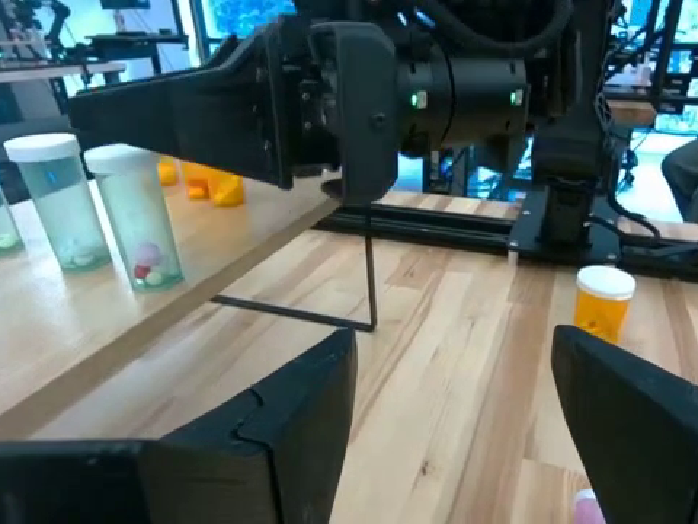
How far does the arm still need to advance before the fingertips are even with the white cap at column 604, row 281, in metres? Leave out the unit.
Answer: 0.263
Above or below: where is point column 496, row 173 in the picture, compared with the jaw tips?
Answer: above
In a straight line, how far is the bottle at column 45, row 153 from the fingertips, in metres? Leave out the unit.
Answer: 0.209
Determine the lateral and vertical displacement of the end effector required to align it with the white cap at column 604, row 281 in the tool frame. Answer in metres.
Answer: right 0.148; down 0.088
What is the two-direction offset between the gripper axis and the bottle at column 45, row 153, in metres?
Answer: left 0.173; up 0.032
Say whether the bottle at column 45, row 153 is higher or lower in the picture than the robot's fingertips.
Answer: higher
